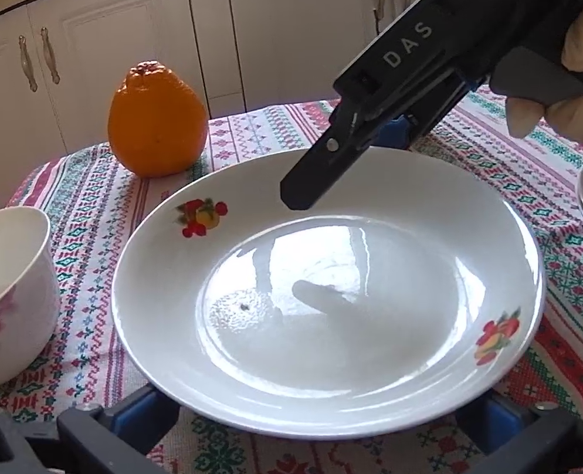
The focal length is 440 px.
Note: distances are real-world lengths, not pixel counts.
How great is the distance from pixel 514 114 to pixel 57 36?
3.222 feet

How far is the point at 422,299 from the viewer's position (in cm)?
17.7

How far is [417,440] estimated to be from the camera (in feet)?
0.460

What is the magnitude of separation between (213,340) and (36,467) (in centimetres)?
10.9

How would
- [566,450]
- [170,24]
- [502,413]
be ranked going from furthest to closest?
[170,24] > [502,413] > [566,450]

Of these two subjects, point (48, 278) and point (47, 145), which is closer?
point (48, 278)

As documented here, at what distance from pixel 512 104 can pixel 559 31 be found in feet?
0.142

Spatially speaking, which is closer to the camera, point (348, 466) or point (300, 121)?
point (348, 466)

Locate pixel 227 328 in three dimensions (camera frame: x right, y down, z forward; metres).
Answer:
(-0.026, 0.037, 0.176)

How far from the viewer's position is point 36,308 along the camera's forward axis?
0.174 metres

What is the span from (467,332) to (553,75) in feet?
0.398

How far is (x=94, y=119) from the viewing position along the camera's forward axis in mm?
944

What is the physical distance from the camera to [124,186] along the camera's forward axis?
13.59 inches

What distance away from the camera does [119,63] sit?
0.890m

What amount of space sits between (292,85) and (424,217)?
2.861 feet

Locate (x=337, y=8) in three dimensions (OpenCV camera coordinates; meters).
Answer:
(0.098, -0.534, 0.917)

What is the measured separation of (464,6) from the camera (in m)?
0.132

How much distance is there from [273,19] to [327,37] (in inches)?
5.30

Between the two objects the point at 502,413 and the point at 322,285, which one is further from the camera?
the point at 322,285

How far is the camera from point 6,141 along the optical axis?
2.972 ft

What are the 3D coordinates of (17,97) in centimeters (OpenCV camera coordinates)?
(-65.6, -34.5, 86.0)

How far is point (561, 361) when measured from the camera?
0.515ft

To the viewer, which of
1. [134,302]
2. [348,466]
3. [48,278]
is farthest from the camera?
[48,278]
